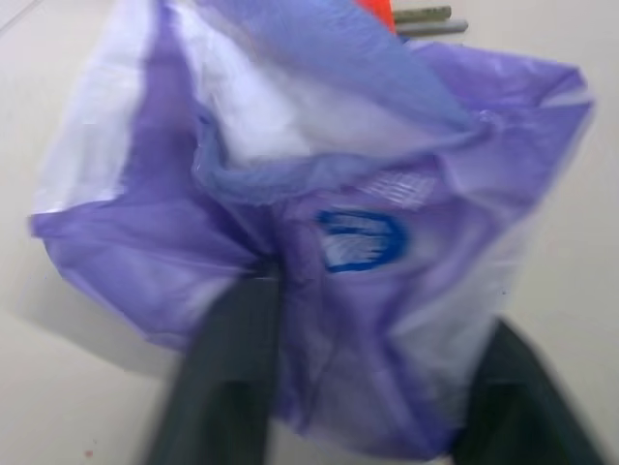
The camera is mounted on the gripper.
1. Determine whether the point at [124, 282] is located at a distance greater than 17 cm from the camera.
No.
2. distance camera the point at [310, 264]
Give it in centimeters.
8.9 cm.
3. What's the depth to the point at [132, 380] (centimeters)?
9.5 cm.
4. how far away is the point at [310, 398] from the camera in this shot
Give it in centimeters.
8.2 cm.
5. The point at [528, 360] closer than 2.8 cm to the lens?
No.
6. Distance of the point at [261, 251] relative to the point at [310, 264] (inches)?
0.6 in.
